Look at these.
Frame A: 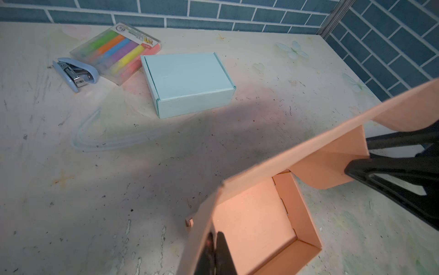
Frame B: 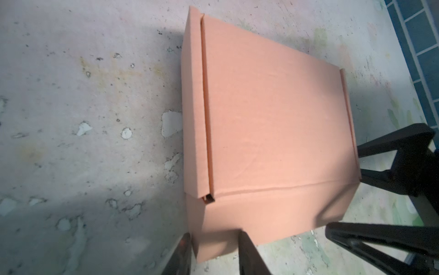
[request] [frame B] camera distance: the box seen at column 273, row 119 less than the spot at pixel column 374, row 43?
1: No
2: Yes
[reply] 2
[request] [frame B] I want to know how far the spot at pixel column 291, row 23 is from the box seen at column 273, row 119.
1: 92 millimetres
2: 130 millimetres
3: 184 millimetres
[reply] 3
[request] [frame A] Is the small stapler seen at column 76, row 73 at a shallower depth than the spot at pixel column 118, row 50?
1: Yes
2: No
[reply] 1
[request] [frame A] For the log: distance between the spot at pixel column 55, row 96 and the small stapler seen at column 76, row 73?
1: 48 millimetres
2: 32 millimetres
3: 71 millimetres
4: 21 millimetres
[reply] 1
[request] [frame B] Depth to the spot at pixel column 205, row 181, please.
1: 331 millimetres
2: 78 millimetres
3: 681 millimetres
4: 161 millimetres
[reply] 2
